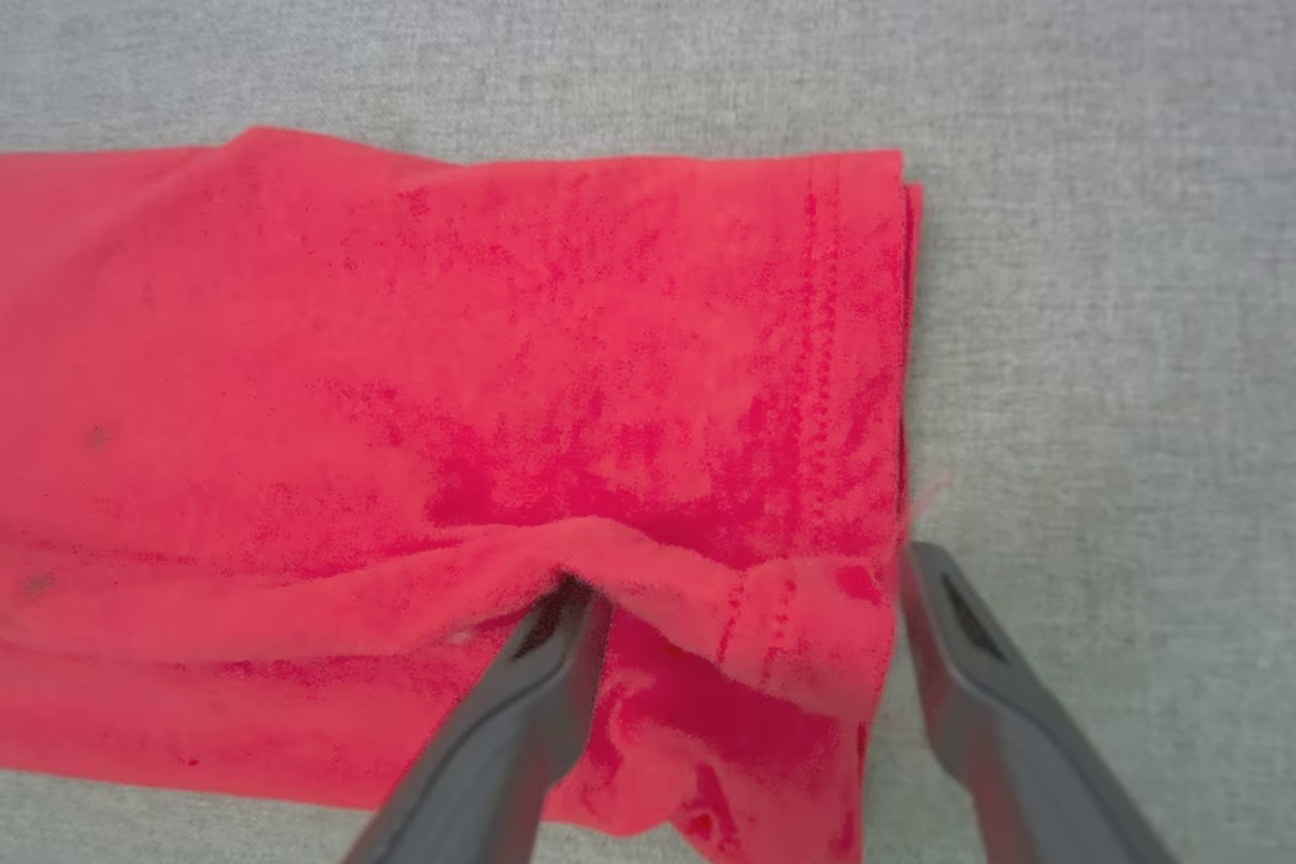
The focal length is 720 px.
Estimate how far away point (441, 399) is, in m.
0.142
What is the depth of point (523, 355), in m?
0.141
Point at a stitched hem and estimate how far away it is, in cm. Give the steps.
Position in the image: (862, 339)
Edges: (819, 350), (904, 358)
Apparent size = sqrt((904 - 819)^2 + (358 - 350)^2) = 85 px
True size ≈ 1.6 cm
Distance = focal length * true size / apparent size = 720 * 1.6 / 85 = 13.6 cm
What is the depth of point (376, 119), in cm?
15.5
